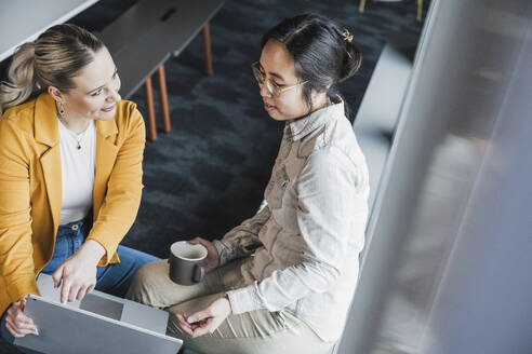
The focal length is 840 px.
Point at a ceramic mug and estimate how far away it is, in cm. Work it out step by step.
Pixel: (186, 262)
Endpoints: (186, 241), (187, 284)
Apparent span = √((187 - 186)² + (284 - 241)²) = 43 px
Real span ≈ 11.4 cm
Depth = focal length × real span / apparent span = 840 × 11.4 / 43 = 222.7 cm
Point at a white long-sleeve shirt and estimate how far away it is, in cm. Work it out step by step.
Pixel: (305, 227)
Endpoints: (288, 309), (335, 104)
Apparent span = √((335 - 288)² + (309 - 104)²) = 210 px
Real span ≈ 51.9 cm
Depth = focal length × real span / apparent span = 840 × 51.9 / 210 = 207.6 cm
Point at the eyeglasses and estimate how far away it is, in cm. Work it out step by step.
Pixel: (269, 83)
Endpoints: (251, 68), (287, 90)
Apparent span = √((287 - 251)² + (90 - 68)²) = 42 px
Real span ≈ 10.4 cm
Depth = focal length × real span / apparent span = 840 × 10.4 / 42 = 208.0 cm
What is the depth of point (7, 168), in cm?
209.6
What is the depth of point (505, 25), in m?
0.886
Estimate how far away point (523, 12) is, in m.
0.876
